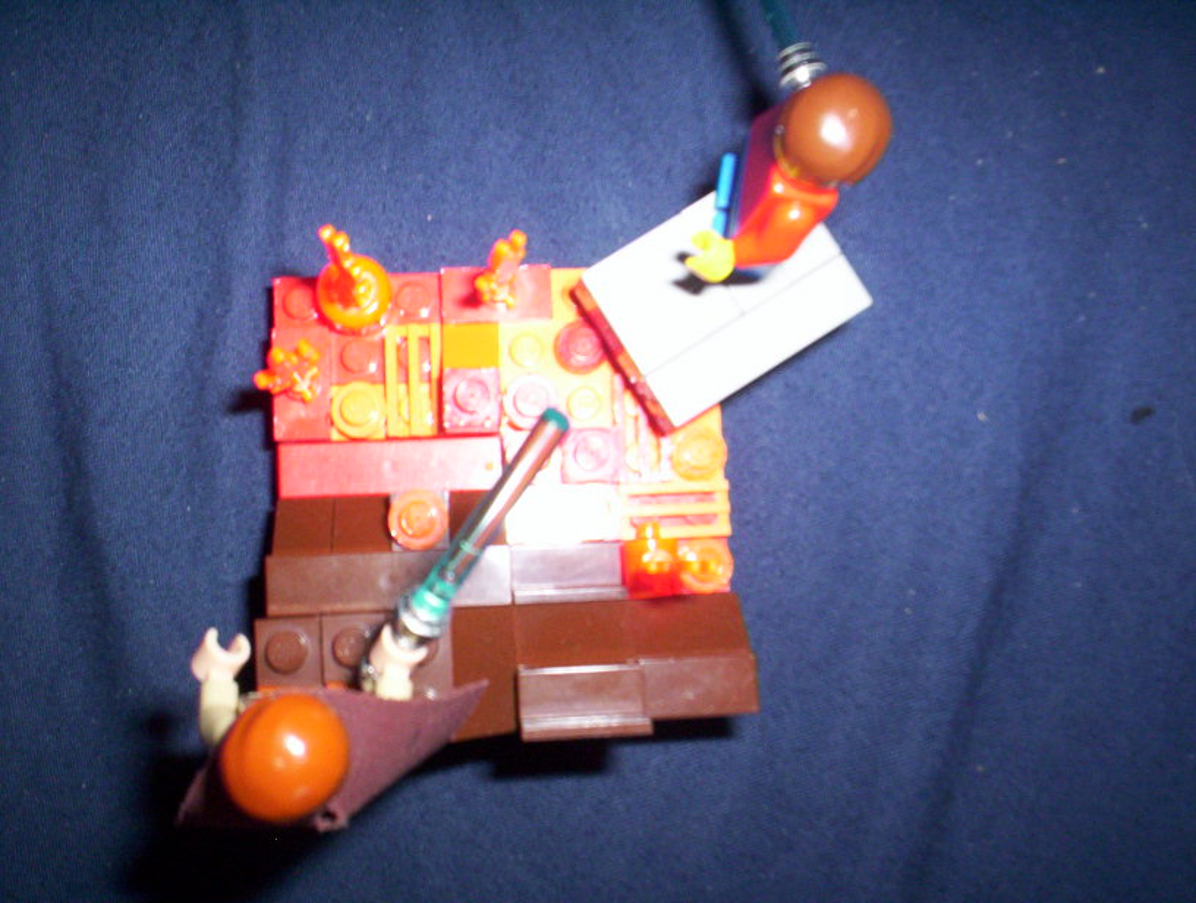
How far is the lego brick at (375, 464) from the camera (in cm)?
19.3
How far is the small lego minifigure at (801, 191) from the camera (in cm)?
16.2
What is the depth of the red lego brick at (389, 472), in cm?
19.3
